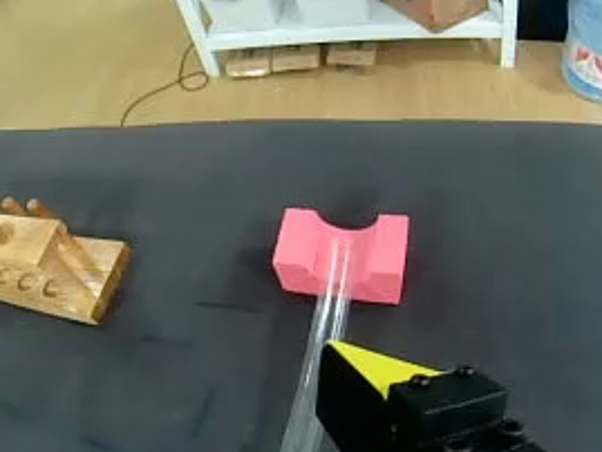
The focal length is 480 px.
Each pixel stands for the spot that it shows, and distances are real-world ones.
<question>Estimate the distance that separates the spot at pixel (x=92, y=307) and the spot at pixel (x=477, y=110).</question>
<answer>About 1.41 m.</answer>
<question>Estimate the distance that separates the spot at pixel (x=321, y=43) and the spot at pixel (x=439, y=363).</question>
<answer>About 1.64 m.</answer>
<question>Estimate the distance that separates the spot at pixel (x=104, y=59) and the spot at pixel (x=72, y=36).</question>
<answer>About 0.47 m.</answer>
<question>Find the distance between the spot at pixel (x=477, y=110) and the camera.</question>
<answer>About 1.44 m.</answer>
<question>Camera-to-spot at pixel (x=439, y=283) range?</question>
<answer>About 0.31 m.</answer>
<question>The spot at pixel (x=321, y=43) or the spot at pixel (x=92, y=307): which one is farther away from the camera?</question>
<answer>The spot at pixel (x=321, y=43).</answer>
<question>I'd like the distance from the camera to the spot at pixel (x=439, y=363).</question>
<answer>About 0.27 m.</answer>
